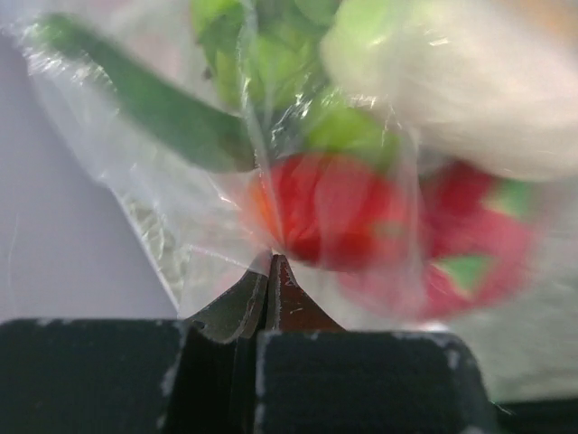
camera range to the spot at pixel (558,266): 9.9 inches.
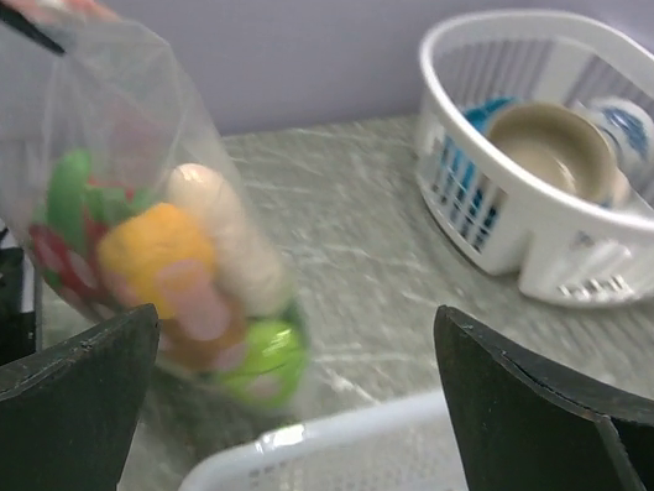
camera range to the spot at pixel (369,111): 31.2 inches.
